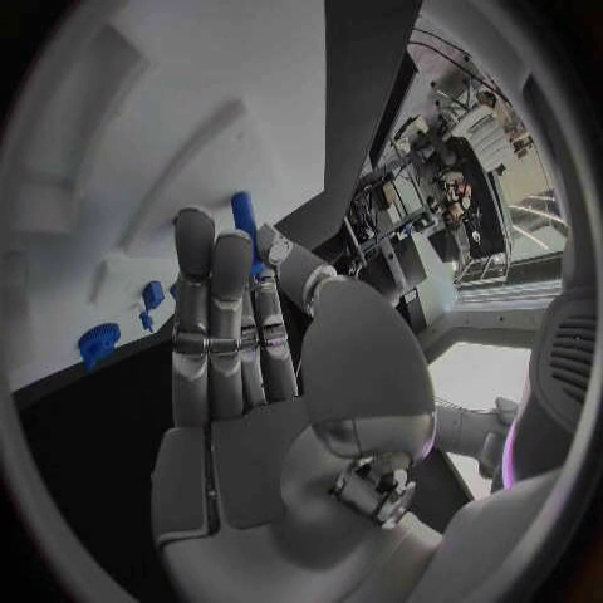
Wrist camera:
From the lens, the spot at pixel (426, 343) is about 272.0 centimeters away.
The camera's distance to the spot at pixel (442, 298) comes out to 282.0 centimeters.
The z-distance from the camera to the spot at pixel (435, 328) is 283.9 centimeters.
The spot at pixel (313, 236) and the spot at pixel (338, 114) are 33.6 centimeters apart.
